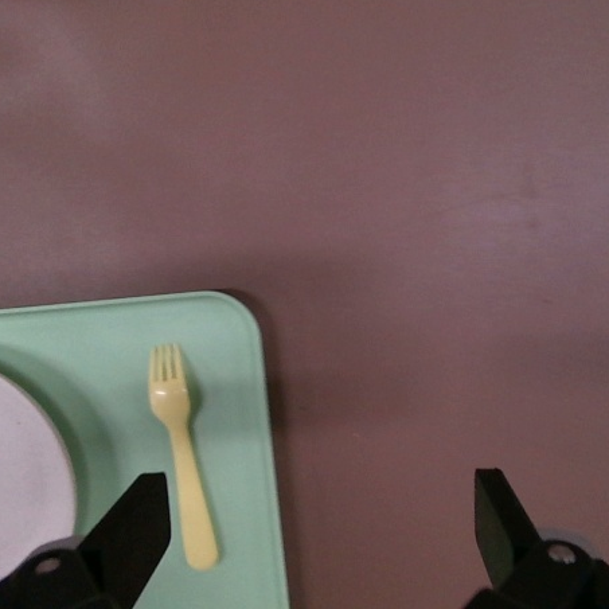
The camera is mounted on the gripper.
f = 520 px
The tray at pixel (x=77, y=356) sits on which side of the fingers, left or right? left
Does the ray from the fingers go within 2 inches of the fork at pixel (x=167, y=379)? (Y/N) N.
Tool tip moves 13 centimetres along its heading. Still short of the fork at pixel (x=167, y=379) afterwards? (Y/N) Y.
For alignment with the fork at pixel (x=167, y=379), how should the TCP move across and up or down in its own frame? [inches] 4.5 to the left; 0.9 down
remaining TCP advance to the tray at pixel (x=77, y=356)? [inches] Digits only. 7.5
